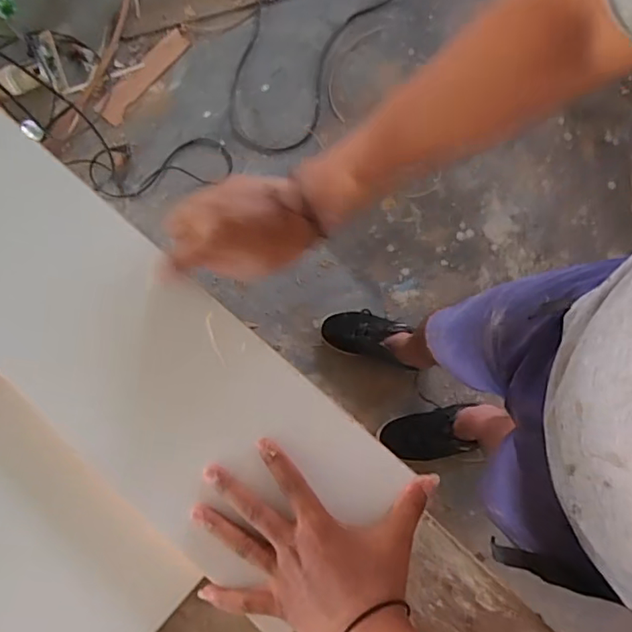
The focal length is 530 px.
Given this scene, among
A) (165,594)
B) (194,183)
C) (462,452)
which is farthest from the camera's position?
(194,183)

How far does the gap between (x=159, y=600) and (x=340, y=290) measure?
0.95 metres

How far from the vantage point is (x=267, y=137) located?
4.427 feet

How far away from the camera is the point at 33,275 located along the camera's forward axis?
0.47 metres

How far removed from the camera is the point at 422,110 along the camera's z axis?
34.5cm

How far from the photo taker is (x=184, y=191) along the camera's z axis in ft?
4.34

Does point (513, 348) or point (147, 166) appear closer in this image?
point (513, 348)

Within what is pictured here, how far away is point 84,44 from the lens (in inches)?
57.94

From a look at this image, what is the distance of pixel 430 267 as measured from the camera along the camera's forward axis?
1314 mm

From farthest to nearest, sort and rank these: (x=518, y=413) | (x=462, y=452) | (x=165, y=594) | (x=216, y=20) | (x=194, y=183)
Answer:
(x=216, y=20) > (x=194, y=183) > (x=462, y=452) > (x=518, y=413) > (x=165, y=594)

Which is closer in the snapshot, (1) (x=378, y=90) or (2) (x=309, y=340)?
(2) (x=309, y=340)

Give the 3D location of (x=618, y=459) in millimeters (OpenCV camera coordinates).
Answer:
(181, 86, 323)

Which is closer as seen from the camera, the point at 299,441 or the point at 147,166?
the point at 299,441

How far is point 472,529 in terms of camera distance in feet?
3.97

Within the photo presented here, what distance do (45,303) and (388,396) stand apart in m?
0.89

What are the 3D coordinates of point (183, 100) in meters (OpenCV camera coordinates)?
(-0.357, -0.583, 1.430)

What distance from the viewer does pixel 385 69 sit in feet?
4.81

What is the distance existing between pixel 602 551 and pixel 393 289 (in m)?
0.97

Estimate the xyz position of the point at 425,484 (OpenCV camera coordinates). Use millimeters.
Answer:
(84, 129, 411)

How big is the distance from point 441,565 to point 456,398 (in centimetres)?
79.8

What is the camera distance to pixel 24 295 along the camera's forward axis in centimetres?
46.5

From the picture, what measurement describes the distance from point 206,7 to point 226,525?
149.7cm

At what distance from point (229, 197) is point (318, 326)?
35.08 inches
